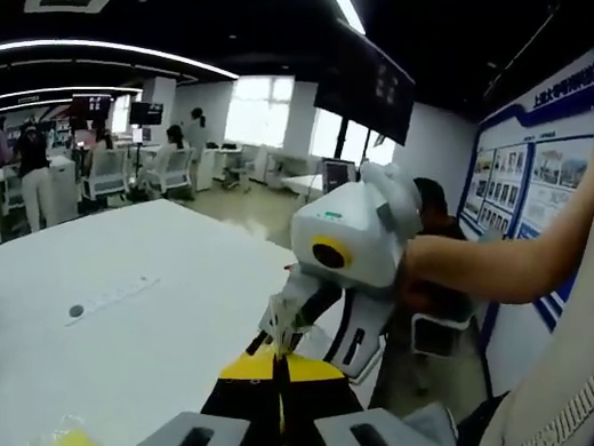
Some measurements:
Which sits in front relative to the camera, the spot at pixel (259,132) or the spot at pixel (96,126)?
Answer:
spot at pixel (96,126)
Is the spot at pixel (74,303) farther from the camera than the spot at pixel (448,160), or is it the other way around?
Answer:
spot at pixel (448,160)
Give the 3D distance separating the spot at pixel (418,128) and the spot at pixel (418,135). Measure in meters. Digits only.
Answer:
0.13
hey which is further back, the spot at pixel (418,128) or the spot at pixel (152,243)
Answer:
spot at pixel (418,128)
